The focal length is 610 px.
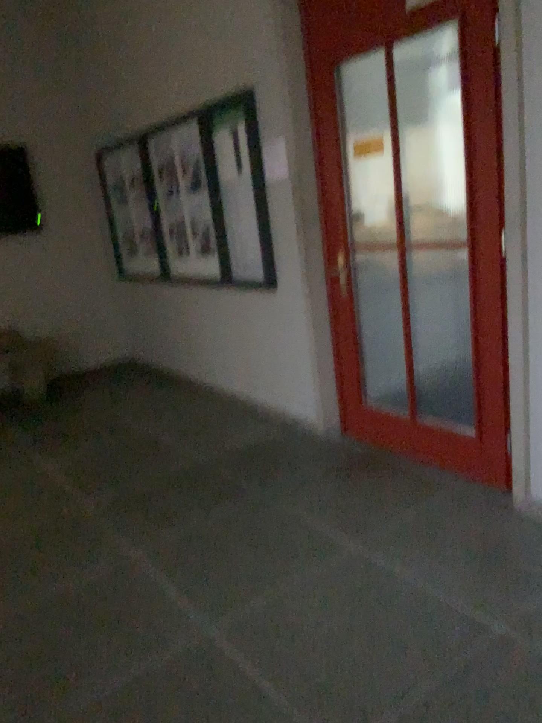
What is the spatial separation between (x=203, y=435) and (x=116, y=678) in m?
2.10

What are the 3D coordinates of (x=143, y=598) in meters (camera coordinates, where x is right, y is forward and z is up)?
(-0.48, 2.32, -0.94)

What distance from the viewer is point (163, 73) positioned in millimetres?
4133

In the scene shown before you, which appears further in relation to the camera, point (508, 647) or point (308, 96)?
point (308, 96)

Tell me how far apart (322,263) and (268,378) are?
3.23ft

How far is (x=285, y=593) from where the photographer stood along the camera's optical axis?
224cm

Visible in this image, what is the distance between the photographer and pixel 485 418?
8.69 ft

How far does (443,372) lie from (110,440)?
90.9 inches

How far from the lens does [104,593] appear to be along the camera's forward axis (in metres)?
2.38

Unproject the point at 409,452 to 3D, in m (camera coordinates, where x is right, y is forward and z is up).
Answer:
(0.72, 3.11, -0.50)

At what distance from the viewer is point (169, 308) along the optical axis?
4957 mm

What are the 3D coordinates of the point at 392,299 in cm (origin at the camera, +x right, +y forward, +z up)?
(62, 308, 28)

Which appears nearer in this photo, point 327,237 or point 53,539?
point 53,539

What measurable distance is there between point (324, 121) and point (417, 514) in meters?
1.97

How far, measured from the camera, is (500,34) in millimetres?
2186

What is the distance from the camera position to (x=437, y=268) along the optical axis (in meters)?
2.76

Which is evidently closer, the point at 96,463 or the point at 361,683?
the point at 361,683

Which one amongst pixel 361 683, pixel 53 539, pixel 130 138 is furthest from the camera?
pixel 130 138

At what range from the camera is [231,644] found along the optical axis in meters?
2.01

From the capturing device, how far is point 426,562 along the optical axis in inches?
91.5

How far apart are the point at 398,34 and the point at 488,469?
1.95 meters

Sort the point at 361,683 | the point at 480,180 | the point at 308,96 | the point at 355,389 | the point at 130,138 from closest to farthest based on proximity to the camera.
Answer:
the point at 361,683 < the point at 480,180 < the point at 308,96 < the point at 355,389 < the point at 130,138

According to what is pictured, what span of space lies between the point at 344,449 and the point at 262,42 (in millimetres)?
2253
